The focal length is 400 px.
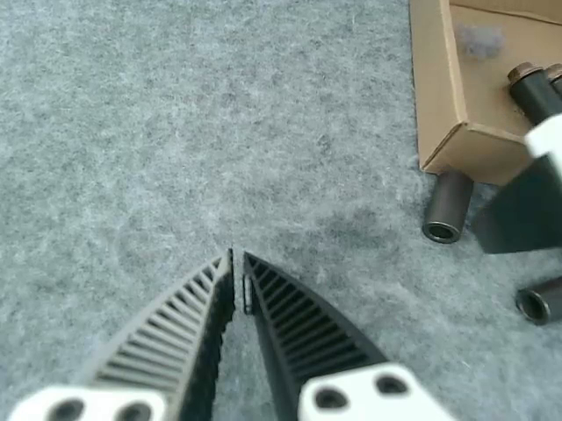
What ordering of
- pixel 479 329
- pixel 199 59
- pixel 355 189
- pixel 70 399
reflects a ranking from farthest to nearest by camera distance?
pixel 199 59 > pixel 355 189 > pixel 479 329 > pixel 70 399

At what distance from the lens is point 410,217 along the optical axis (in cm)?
20.2

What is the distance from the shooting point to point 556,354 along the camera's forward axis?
0.584 feet

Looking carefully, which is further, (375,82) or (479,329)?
(375,82)

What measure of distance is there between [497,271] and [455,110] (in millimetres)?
80

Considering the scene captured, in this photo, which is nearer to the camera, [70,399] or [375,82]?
[70,399]

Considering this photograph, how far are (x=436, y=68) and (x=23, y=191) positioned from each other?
0.707ft

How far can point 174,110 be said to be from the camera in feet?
0.71

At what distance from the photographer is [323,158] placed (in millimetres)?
212

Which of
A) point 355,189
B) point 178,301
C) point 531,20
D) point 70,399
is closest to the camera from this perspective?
point 70,399

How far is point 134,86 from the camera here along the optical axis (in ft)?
0.72

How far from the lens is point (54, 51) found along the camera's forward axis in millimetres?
224

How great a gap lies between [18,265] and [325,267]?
133 millimetres

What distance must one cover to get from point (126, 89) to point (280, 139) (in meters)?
0.09

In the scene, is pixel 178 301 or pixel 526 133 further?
pixel 526 133

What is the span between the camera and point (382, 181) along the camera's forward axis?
0.689 ft

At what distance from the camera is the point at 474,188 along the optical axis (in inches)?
8.43

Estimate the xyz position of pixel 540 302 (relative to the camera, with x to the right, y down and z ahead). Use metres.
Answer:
(0.117, 0.041, 0.178)

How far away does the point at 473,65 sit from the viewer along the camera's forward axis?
0.26 meters

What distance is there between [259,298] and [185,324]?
2.1cm

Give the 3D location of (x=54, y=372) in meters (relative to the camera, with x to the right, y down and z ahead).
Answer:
(-0.086, 0.062, 0.152)

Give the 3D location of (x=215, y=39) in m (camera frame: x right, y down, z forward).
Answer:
(-0.039, -0.105, 0.243)

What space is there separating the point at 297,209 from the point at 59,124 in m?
0.13
